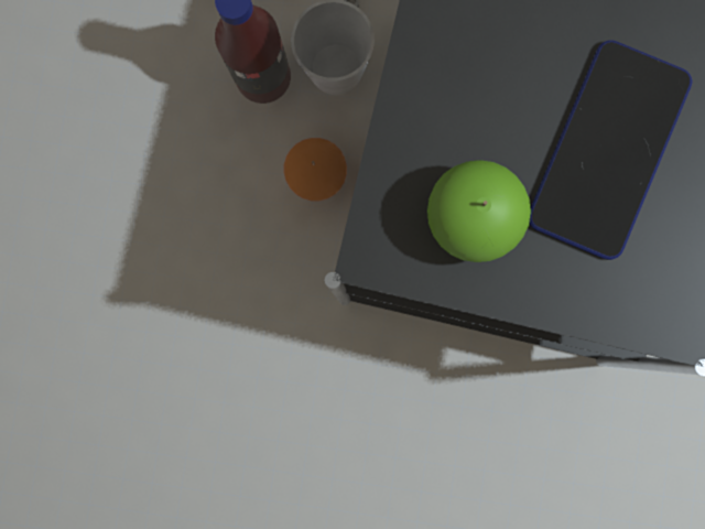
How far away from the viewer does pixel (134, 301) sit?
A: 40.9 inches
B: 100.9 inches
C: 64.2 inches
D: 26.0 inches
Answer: A: 40.9 inches
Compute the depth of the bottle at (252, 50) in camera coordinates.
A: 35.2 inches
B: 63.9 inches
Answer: A: 35.2 inches
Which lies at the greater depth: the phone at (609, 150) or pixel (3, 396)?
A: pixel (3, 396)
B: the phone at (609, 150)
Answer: A: pixel (3, 396)
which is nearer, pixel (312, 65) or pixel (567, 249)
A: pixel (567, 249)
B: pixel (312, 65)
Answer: A: pixel (567, 249)
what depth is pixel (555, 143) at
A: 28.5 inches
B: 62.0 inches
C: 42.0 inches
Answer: A: 28.5 inches
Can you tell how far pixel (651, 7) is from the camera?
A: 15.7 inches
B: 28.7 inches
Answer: B: 28.7 inches
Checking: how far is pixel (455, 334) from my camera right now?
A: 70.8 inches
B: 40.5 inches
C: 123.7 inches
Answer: B: 40.5 inches
